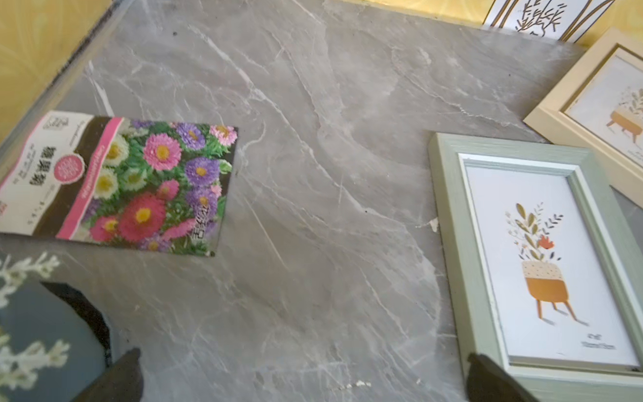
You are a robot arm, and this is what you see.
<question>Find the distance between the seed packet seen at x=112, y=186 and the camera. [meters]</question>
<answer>Estimated at 0.25 m.</answer>
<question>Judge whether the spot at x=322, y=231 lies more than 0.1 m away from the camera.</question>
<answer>yes</answer>
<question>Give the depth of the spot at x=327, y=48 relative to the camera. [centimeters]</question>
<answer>Maybe 35 cm.</answer>
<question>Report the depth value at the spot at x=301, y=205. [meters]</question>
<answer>The depth is 0.26 m.</answer>
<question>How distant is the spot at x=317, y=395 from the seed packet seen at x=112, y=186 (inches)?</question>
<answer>Estimated: 8 in.</answer>
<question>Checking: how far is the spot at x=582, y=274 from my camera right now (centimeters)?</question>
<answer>The camera is 27 cm from the spot at x=582, y=274.</answer>
